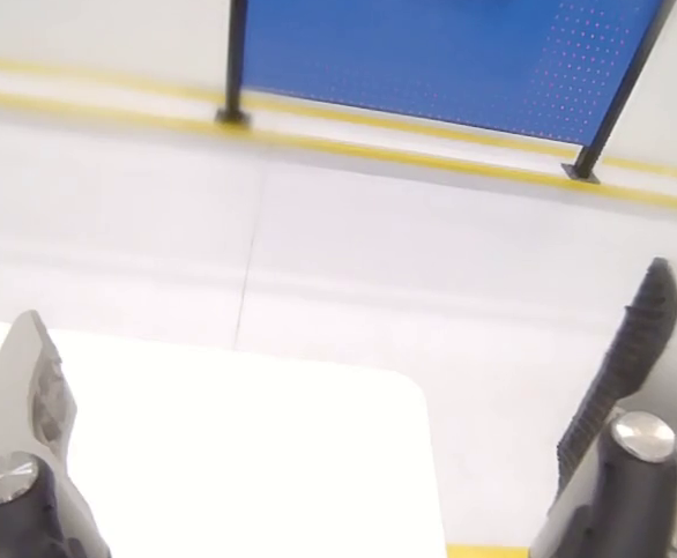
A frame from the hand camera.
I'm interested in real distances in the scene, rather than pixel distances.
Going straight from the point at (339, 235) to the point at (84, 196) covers 0.75 m.
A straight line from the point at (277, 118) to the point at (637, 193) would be 1.45 m long.
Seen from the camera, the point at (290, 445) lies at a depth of 0.43 m.
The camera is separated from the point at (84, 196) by 1.63 m.
